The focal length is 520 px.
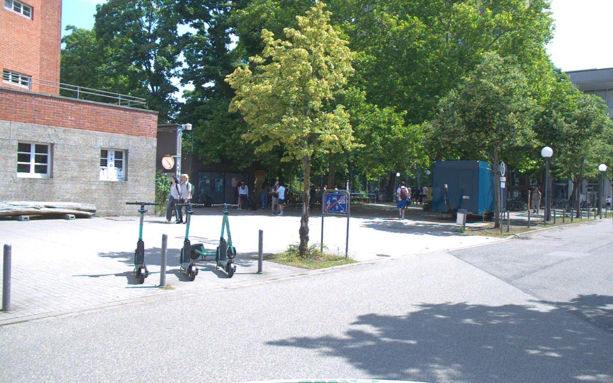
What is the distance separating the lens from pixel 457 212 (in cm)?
2675

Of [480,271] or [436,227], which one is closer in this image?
[480,271]

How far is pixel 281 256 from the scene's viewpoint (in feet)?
40.0

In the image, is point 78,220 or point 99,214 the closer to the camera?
point 78,220

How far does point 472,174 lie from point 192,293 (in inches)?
824

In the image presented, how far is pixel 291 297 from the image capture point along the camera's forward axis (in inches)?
310

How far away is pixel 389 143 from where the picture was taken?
27.0 m

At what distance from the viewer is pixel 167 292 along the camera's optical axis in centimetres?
791

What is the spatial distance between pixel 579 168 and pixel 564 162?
1806 mm

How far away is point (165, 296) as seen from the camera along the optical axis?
7618mm

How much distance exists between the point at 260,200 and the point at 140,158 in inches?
520

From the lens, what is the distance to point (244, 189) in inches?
1245

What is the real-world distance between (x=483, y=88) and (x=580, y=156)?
61.7 feet

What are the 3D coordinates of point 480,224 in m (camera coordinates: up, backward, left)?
(-1.67, -24.81, -8.15)

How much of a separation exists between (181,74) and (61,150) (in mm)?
19527

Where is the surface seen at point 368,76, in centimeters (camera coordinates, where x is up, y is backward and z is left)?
(602, -2918, -320)

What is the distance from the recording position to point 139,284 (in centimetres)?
833

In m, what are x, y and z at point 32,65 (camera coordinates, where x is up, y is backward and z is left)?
(6.04, -26.54, 14.37)

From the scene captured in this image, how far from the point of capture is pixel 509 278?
10.3m

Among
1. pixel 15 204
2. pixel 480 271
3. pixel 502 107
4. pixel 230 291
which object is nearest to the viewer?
pixel 230 291

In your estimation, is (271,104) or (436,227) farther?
(436,227)

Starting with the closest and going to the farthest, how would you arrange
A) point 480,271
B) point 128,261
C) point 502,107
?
point 128,261, point 480,271, point 502,107

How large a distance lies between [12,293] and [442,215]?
25952mm
